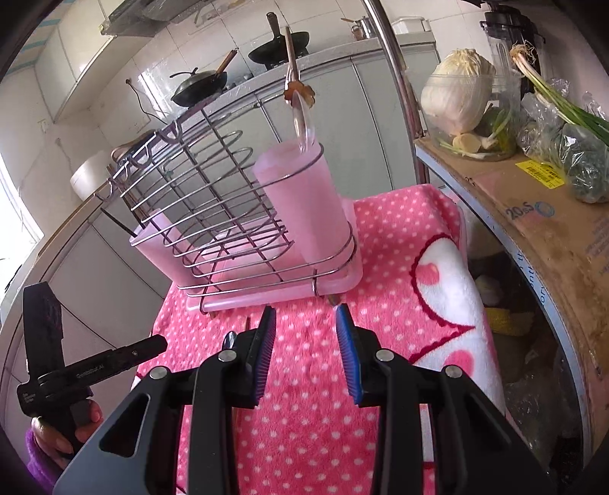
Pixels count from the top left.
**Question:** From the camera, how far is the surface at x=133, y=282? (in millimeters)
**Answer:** Approximately 842mm.

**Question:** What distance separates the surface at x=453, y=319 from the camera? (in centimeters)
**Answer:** It's about 18.5cm away.

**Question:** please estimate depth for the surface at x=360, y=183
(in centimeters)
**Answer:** Looks like 103.0cm.

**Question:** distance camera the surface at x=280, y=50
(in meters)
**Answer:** That's 0.759m.

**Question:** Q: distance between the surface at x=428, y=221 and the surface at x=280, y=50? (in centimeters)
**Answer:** Roughly 103.1cm.

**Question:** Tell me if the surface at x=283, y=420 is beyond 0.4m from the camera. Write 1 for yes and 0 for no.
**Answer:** 0

